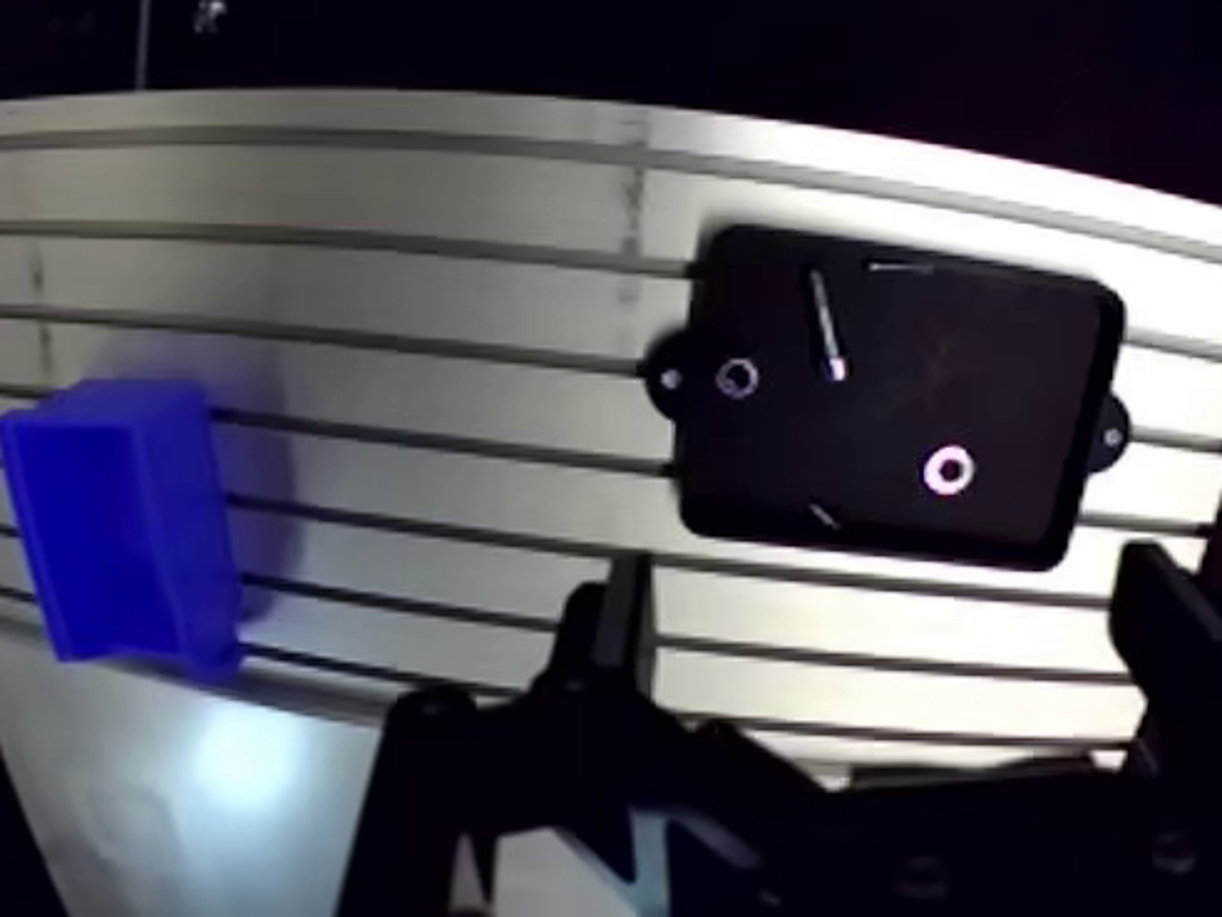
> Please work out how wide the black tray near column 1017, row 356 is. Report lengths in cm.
Close to 15.1 cm.
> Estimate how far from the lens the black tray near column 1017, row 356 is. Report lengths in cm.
Approximately 44.3 cm.
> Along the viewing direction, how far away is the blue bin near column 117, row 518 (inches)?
Roughly 19.0 in from the viewpoint.
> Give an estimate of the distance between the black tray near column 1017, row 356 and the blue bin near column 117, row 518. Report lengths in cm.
Around 50.6 cm.
